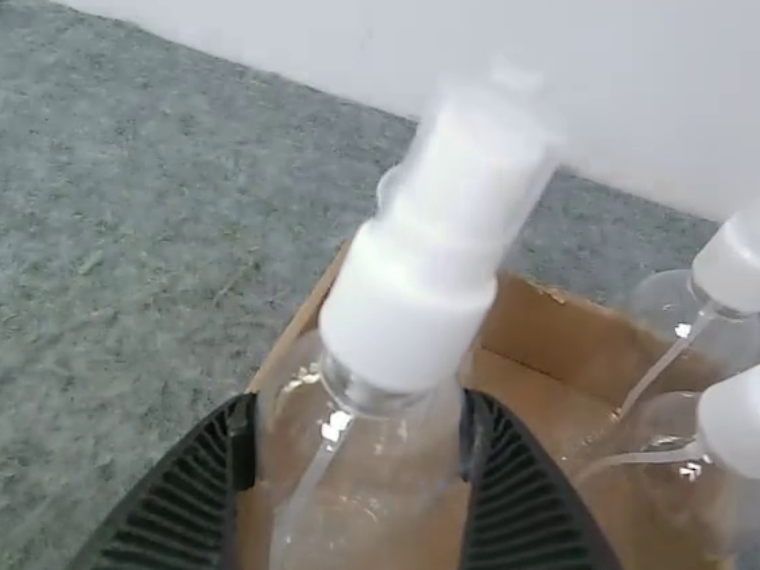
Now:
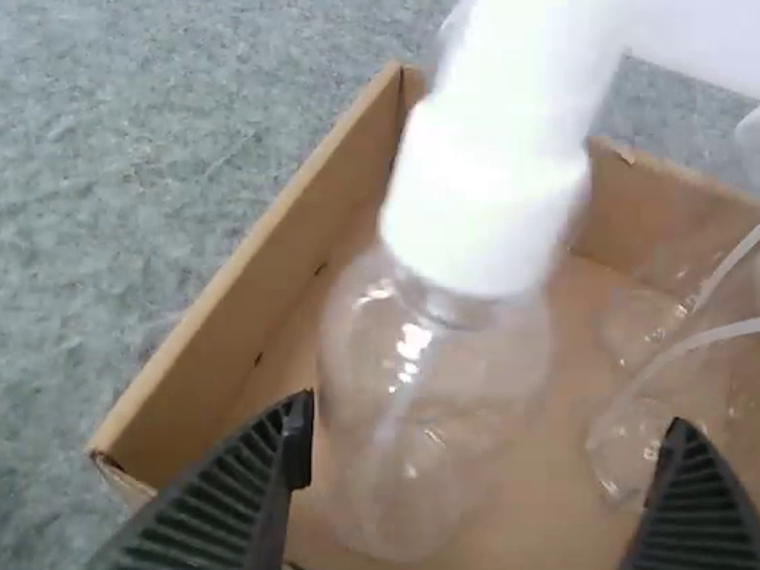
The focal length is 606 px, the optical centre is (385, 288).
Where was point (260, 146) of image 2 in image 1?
[259, 272]
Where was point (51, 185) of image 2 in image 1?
[84, 315]
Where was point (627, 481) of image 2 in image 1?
hidden
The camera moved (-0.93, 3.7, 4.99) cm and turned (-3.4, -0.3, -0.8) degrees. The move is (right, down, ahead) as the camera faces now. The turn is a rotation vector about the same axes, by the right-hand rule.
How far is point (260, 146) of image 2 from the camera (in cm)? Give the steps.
In image 1: (259, 272)
Lens distortion: small
Corrected for the turn = (259, 272) rotated by (3.4, 0.3, 0.8) degrees = (262, 234)
Disparity in y = 234 - 146 = 88 px
Pixels from centre = 234 - 288 = -54 px
Depth = (focal length · move down - pixels from centre · move ahead) / disparity = (606 · 3.7 - (-54) · 4.99) / 88 = (2242.2 - (-269.46)) / 88 = 2511.66 / 88 = 28.5 cm
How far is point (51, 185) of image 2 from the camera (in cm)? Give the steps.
In image 1: (84, 315)
Lens distortion: small
Corrected for the turn = (84, 315) rotated by (3.4, 0.3, 0.8) degrees = (88, 275)
Disparity in y = 275 - 185 = 90 px
Pixels from centre = 275 - 288 = -13 px
Depth = (focal length · move down - pixels from centre · move ahead) / disparity = (606 · 3.7 - (-13) · 4.99) / 90 = (2242.2 - (-64.87)) / 90 = 2307.07 / 90 = 25.6 cm
